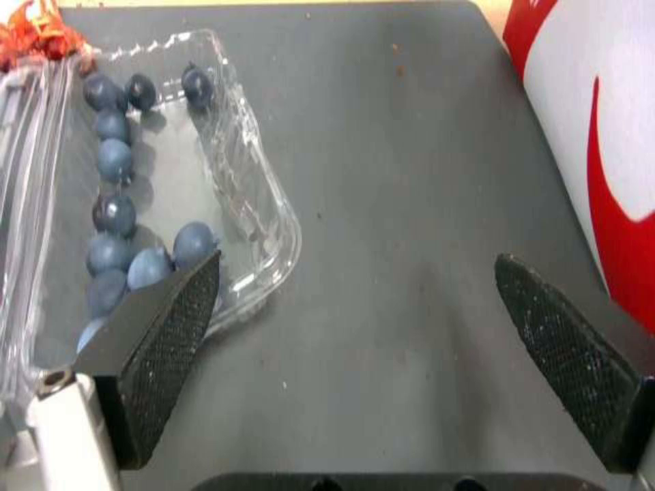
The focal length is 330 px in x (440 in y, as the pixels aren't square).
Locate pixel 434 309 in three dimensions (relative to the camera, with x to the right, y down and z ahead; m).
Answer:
(0.049, 0.021, 0.150)

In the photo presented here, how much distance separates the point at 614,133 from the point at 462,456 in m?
0.117

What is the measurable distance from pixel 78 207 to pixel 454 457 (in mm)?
216

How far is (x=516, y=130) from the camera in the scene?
22.3cm

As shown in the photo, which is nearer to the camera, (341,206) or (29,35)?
(341,206)

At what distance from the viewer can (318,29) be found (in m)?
0.319

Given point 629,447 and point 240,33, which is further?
point 240,33

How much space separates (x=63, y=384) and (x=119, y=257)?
104mm

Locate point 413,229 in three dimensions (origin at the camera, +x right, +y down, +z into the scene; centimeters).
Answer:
(4.6, -0.7, 17.5)

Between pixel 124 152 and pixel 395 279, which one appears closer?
pixel 395 279

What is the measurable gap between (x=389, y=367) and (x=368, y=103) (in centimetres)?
15.9

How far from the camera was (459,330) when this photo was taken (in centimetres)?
14.4

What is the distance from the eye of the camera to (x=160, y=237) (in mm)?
178

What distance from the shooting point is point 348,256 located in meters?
0.167

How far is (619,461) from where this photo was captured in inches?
2.81

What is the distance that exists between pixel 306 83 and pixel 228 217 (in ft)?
0.404

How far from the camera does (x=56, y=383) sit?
0.067 metres

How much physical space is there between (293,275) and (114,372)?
0.097m

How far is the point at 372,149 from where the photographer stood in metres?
0.214

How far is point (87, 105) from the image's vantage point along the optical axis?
228 mm

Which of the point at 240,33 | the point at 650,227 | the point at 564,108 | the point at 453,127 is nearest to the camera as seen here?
the point at 650,227

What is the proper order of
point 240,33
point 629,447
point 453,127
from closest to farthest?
point 629,447 → point 453,127 → point 240,33

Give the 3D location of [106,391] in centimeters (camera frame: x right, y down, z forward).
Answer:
(-4.6, 2.3, 6.9)
